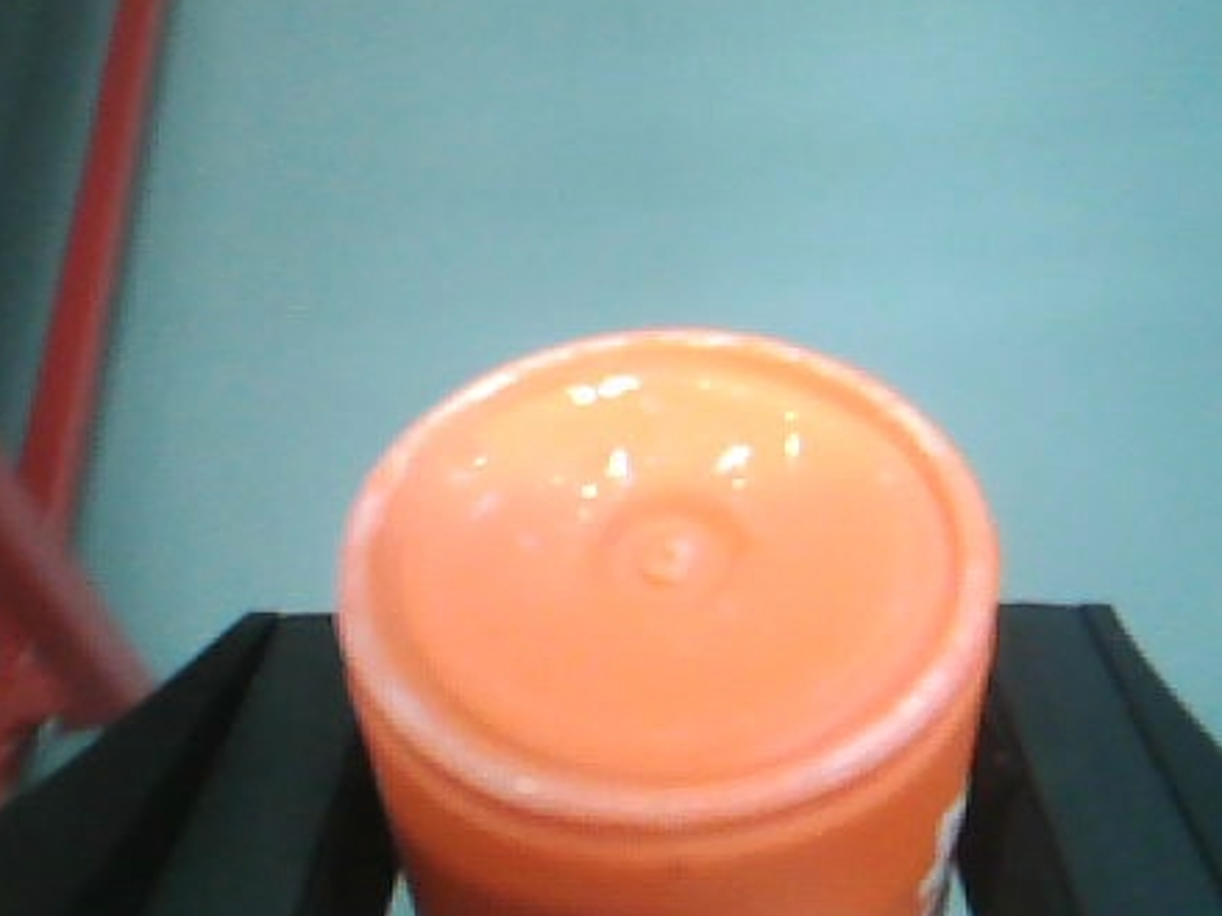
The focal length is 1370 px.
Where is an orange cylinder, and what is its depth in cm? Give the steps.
Pixel: (672, 619)
Endpoints: (346, 682), (986, 682)
Apparent span = 986 − 346 = 640 px
True span ≈ 5.2 cm
Distance = focal length × true span ÷ apparent span = 1370 × 5.2 ÷ 640 = 11.1 cm
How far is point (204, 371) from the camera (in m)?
1.45
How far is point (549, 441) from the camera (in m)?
0.13
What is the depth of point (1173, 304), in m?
1.50
